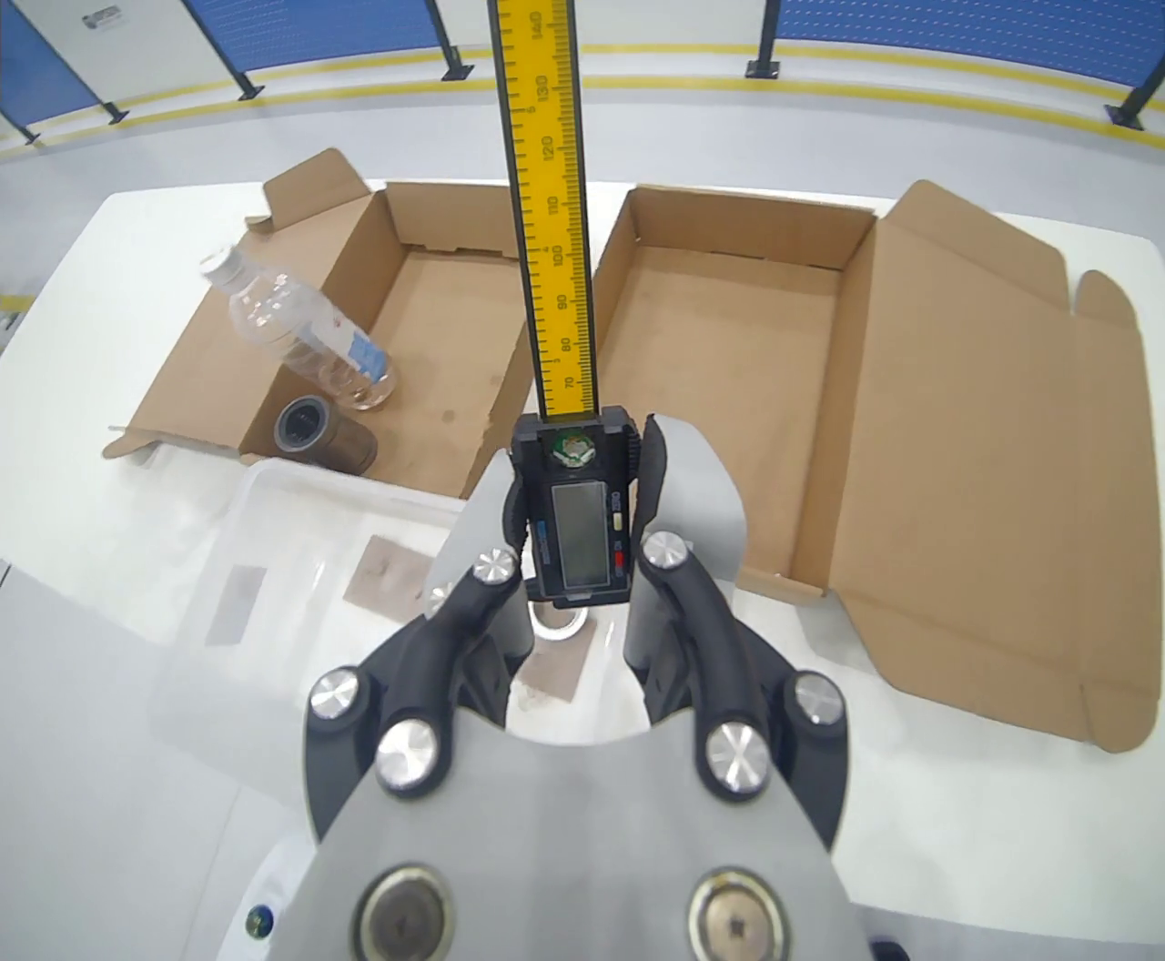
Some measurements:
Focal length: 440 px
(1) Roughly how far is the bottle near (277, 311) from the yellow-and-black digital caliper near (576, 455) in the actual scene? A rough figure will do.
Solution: about 31 centimetres
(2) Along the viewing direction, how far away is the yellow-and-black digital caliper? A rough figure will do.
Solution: about 12 centimetres
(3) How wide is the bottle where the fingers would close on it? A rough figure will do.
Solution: about 6 centimetres
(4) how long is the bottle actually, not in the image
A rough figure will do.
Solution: about 17 centimetres
